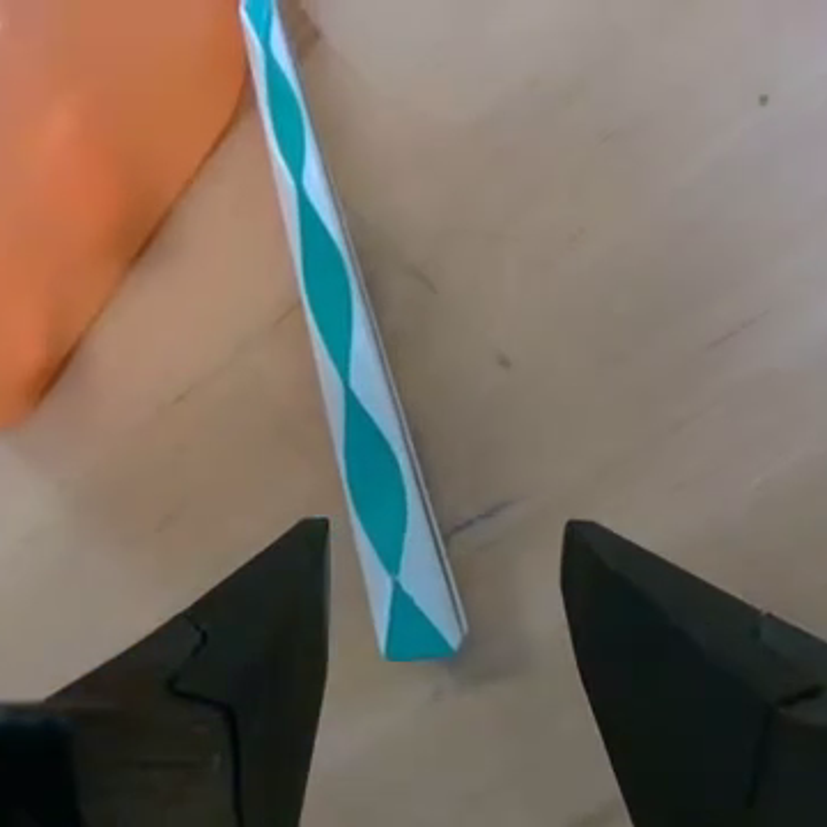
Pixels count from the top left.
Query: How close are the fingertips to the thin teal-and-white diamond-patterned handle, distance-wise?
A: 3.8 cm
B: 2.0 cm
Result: B
